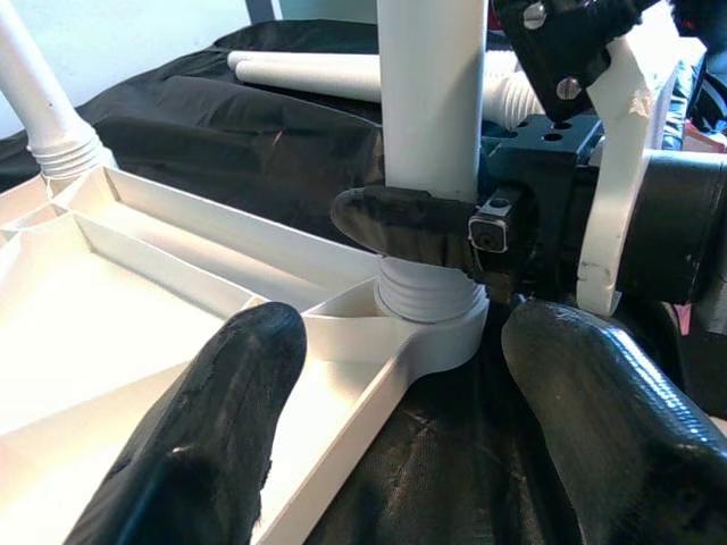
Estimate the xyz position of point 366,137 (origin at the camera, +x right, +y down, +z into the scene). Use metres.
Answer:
(-0.004, -0.100, 0.351)

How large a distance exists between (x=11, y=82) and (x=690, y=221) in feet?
1.170

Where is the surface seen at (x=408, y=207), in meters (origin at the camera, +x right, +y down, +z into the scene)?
(0.013, -0.022, 0.160)

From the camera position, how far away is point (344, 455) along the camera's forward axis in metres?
0.174

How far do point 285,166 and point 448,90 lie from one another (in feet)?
0.774

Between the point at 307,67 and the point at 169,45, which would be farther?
the point at 169,45

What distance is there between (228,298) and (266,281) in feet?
0.089

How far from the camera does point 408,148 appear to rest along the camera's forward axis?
15.9 cm

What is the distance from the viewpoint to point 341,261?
24.0 cm

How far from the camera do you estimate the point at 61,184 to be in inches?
12.44

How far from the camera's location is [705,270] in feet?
0.406

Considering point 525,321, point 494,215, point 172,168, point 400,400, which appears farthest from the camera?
point 172,168

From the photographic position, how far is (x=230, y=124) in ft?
1.409

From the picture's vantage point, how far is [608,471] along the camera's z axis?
6.6cm

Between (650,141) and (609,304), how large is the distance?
0.147ft

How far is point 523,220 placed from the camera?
140 millimetres

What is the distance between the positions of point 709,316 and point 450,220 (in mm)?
79

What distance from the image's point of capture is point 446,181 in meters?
0.162

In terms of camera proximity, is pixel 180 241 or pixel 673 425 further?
pixel 180 241

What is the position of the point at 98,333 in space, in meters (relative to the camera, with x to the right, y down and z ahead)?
(-0.148, 0.035, 0.248)

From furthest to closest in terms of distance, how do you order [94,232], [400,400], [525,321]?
1. [94,232]
2. [400,400]
3. [525,321]

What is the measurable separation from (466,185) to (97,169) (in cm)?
27.1

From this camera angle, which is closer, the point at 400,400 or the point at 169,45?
the point at 400,400
